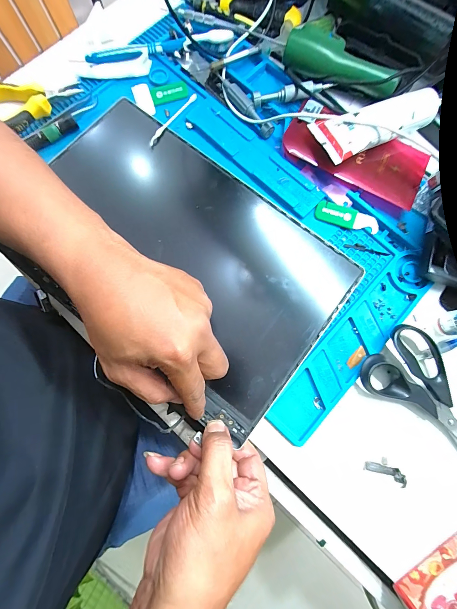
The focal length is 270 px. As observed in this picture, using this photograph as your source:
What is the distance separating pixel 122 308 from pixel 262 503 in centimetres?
18.7

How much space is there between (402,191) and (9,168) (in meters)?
0.38

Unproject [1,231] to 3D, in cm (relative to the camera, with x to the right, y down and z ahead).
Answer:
(-16.9, -5.4, 19.9)

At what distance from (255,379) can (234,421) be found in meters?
0.04

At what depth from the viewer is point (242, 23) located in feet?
1.11

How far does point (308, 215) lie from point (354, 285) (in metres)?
0.09

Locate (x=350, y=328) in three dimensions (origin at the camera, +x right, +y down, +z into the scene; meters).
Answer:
(0.129, 0.026, 0.282)

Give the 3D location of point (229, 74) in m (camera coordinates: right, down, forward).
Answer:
(0.001, -0.287, 0.334)

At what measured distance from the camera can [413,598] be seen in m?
0.22

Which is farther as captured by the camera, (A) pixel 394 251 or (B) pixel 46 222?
(A) pixel 394 251

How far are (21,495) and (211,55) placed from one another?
48.5 cm

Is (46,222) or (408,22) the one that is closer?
(46,222)

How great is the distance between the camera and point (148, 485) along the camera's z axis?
0.37 m

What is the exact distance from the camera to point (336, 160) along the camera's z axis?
28.0 centimetres

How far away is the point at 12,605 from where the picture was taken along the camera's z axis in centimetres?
14.4

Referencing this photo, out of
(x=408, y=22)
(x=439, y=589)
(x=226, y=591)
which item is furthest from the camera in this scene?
(x=408, y=22)

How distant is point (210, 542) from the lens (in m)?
0.17

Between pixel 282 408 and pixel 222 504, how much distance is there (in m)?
0.11

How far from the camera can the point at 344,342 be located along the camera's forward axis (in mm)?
279

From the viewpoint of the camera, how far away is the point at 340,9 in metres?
0.36

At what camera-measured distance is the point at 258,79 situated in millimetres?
340

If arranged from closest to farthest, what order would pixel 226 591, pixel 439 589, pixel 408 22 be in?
pixel 226 591
pixel 439 589
pixel 408 22

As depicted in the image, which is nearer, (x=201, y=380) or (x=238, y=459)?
(x=201, y=380)
